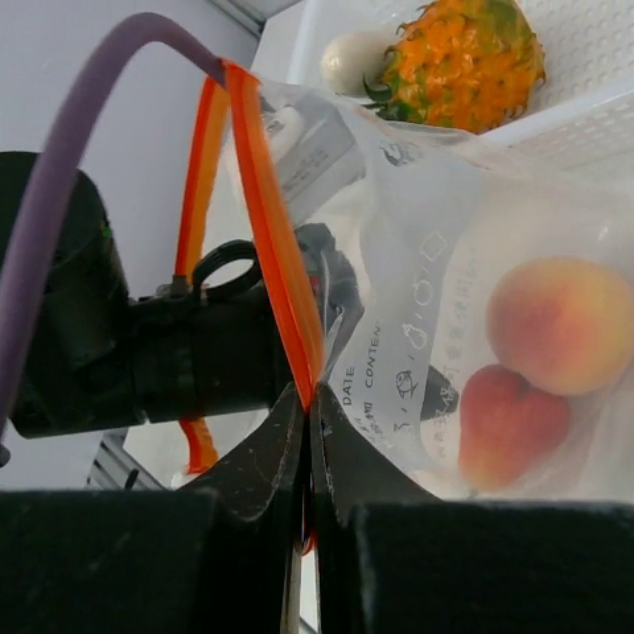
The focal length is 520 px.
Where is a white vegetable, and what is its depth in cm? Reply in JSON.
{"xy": [353, 58], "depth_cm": 39.9}
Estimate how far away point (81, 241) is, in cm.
15.0
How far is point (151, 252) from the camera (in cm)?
82.4
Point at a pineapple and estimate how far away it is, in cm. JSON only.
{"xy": [464, 66], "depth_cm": 34.4}
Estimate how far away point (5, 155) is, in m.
0.16
